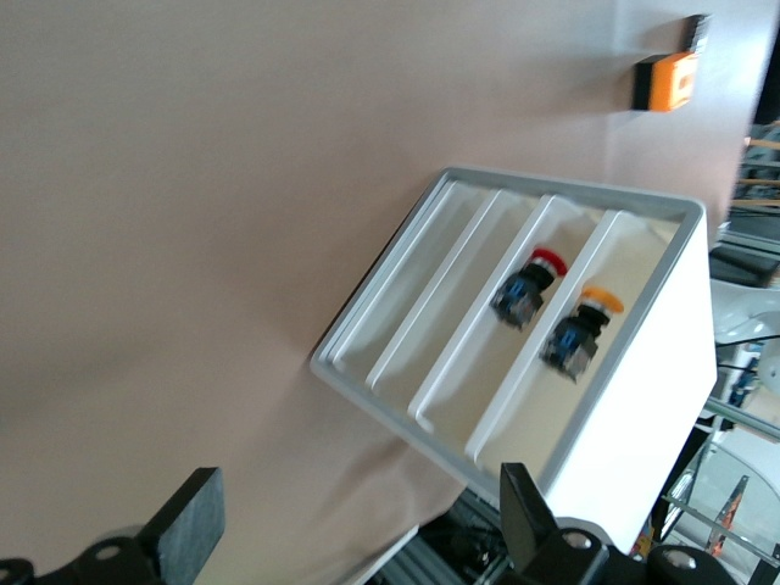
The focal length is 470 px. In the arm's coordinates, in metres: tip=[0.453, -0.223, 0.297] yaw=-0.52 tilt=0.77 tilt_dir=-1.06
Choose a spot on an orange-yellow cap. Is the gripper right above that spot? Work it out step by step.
Orange-yellow cap: pixel (579, 330)
Where the gripper would land: (136, 249)
Gap right in the image ~ 0.272 m
Gap up in the image ~ -0.074 m
Image right, in the arm's axes = (cos(yaw), sin(yaw)) = (cos(-0.52), sin(-0.52)) = (0.868, -0.497)
Image up, in the arm's axes = (-sin(yaw), cos(yaw)) = (0.497, 0.868)
Move = gap right * image right + gap up * image up = 0.272 * (0.868, -0.497) + (-0.074) * (0.497, 0.868) = (0.199, -0.199) m
Target = tip + move = (0.453, -0.223) + (0.199, -0.199) = (0.652, -0.422) m
Length of the move = sqrt(0.199**2 + (-0.199)**2) = 0.281 m
Lined up (within 0.02 m)? 0.281 >= 0.02, so no
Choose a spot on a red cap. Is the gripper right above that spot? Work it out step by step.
Red cap: pixel (529, 280)
Where the gripper would land: (136, 249)
Gap right in the image ~ 0.290 m
Gap up in the image ~ -0.055 m
Image right, in the arm's axes = (cos(yaw), sin(yaw)) = (cos(-0.52), sin(-0.52)) = (0.868, -0.497)
Image up, in the arm's axes = (-sin(yaw), cos(yaw)) = (0.497, 0.868)
Move = gap right * image right + gap up * image up = 0.290 * (0.868, -0.497) + (-0.055) * (0.497, 0.868) = (0.224, -0.192) m
Target = tip + move = (0.453, -0.223) + (0.224, -0.192) = (0.677, -0.415) m
Length of the move = sqrt(0.224**2 + (-0.192)**2) = 0.295 m
Lined up (within 0.02 m)? 0.295 >= 0.02, so no
